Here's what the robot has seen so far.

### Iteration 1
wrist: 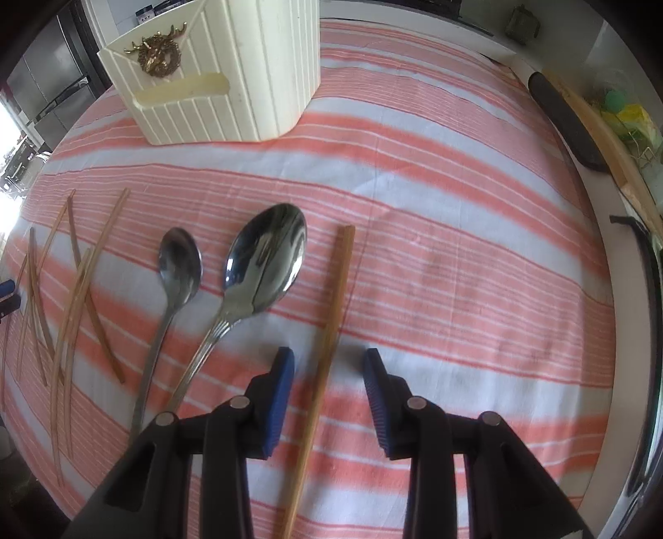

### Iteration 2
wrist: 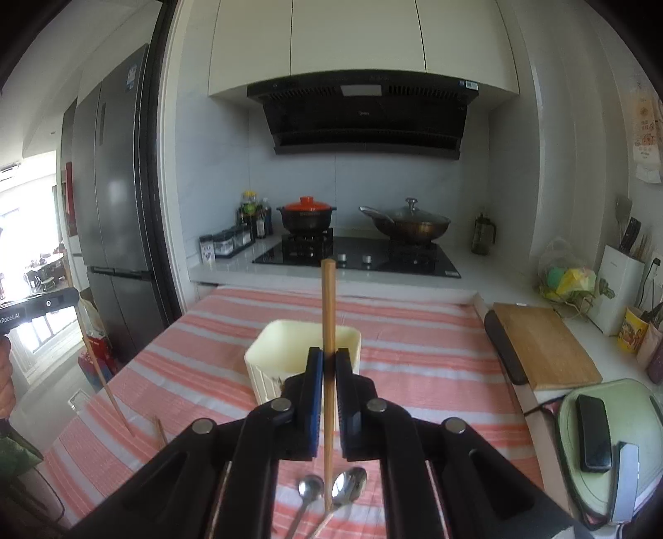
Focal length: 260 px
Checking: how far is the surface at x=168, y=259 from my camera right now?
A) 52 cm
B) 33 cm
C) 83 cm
C)
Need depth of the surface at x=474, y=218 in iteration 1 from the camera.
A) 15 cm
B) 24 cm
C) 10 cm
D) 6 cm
A)
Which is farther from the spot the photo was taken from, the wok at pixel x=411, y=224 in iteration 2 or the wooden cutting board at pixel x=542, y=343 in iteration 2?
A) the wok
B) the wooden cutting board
A)
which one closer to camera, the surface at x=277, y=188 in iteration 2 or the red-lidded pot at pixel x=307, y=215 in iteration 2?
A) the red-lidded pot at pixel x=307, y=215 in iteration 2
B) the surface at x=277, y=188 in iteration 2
A)
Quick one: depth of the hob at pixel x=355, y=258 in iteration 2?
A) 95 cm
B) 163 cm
A)
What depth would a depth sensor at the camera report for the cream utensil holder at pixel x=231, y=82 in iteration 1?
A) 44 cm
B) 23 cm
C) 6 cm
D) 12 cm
D)
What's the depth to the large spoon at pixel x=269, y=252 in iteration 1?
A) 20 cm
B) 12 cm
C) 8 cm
B)
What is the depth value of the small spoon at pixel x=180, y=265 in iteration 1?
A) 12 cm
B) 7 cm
A)
